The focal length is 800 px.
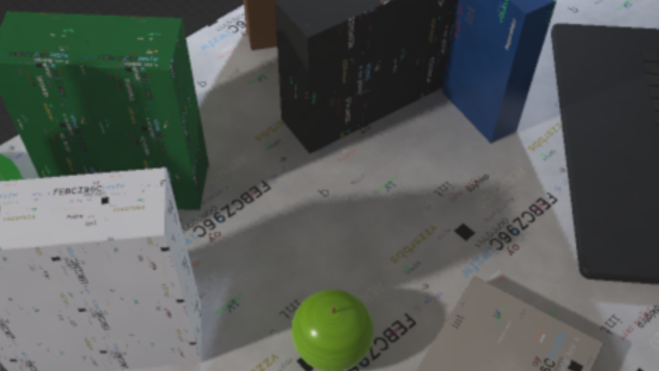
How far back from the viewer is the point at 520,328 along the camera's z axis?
0.705m

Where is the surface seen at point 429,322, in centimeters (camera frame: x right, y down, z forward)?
(9.1, 12.6, 73.3)

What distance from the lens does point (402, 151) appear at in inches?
33.62

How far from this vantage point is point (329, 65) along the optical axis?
0.762m

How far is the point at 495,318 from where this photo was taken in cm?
71.1

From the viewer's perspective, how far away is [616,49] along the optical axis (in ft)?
3.057

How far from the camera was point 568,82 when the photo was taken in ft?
2.953

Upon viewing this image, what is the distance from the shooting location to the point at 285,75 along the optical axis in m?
0.805

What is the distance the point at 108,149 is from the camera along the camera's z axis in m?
0.732

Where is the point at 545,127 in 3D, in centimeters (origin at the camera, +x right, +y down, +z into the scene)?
(23.6, -6.4, 87.6)

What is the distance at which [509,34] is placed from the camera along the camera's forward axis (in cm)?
74.9
